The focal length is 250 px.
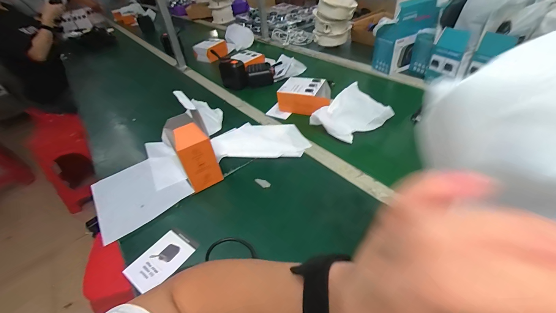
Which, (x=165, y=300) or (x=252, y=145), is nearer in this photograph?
(x=165, y=300)

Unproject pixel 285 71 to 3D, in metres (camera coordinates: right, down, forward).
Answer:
(0.028, -0.307, 0.901)

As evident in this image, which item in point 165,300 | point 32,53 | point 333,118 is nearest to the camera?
point 165,300

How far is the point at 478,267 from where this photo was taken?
0.070 meters

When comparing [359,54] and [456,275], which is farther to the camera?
[359,54]

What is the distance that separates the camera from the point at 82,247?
4.931ft

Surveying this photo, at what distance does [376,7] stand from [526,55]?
228.2 cm

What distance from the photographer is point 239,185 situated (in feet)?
1.776

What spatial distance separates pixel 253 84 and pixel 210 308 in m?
0.752

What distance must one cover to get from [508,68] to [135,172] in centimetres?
63.6

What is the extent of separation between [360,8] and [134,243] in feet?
7.462

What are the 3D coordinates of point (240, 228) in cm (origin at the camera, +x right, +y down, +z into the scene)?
(-8.1, 15.8, 54.8)

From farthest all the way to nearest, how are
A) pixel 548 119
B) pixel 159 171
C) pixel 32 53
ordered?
pixel 32 53
pixel 159 171
pixel 548 119

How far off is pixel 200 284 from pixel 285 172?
0.335m

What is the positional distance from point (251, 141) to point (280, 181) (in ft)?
0.403

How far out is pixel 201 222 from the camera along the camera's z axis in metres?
0.517

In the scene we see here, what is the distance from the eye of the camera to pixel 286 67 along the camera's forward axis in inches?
35.70

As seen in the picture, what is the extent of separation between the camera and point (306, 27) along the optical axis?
1.297 meters

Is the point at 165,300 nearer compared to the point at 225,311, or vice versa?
the point at 225,311

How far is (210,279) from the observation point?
0.257 meters

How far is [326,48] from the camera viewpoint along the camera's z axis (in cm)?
111.9

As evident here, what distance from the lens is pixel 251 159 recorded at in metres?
0.567

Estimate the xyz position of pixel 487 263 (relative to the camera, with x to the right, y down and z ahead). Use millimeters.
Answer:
(58, 30, 69)
